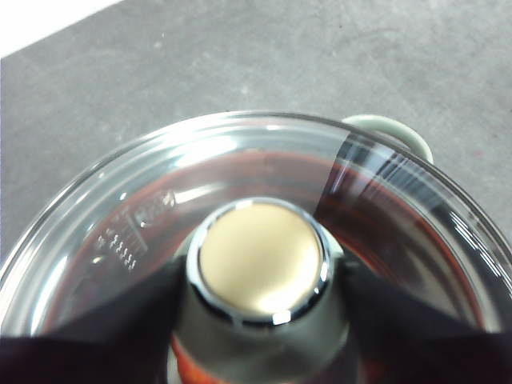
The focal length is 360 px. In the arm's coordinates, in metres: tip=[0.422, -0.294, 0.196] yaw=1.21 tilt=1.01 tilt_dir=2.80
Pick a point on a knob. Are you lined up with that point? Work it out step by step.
Knob: at (259, 260)
Going straight down, the gripper lands at: (261, 265)
Gap right in the picture ≈ 0.000 m
Gap up in the picture ≈ -0.005 m
Picture right, in the arm's axes = (cos(yaw), sin(yaw)) = (cos(1.21), sin(1.21)) = (0.353, 0.936)
Picture up, in the arm's axes = (-sin(yaw), cos(yaw)) = (-0.936, 0.353)
Move = gap right · picture right + gap up · picture up = 0.000 · (0.353, 0.936) + (-0.005) · (-0.936, 0.353) = (0.005, -0.002) m
Goal = tip + move = (0.422, -0.294) + (0.005, -0.002) = (0.427, -0.296) m
Length of the move = √(0.005² + (-0.002)²) = 0.005 m
Lined up (within 0.02 m)? 0.005 < 0.02, so yes
